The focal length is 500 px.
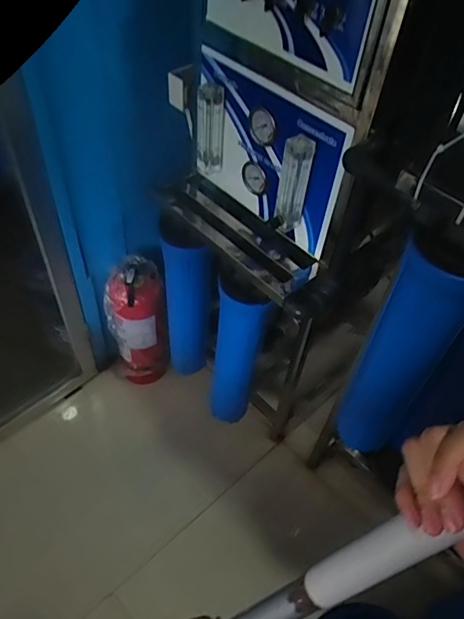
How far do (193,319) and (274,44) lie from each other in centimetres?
67.6

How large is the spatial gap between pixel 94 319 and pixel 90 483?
474 mm

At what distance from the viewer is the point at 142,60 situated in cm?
95.2

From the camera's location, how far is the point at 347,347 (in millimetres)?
1807

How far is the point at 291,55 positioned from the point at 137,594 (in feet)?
3.976

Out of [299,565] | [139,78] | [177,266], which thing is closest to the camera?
[139,78]

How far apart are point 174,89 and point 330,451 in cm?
101.5

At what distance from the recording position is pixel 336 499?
138.9 cm

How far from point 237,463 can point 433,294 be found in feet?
3.113

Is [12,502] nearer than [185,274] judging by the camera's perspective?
No

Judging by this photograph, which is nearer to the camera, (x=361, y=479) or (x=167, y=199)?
(x=167, y=199)

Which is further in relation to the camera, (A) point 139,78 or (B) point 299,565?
(B) point 299,565

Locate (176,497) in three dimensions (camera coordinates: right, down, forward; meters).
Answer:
(-0.154, 0.527, 1.387)

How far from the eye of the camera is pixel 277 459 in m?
1.445

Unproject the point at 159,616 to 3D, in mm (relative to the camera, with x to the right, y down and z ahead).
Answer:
(-174, 736, 1190)

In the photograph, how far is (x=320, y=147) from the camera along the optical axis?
790 millimetres

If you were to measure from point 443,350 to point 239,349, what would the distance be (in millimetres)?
499

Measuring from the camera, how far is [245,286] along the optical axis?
949 millimetres

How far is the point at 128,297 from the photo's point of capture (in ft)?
3.996

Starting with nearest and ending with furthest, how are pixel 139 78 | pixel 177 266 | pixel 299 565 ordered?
pixel 139 78 → pixel 177 266 → pixel 299 565

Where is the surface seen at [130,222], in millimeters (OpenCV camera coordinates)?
(-255, -220, 1247)

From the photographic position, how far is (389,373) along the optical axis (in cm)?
78.8

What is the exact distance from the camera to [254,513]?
1.365 meters
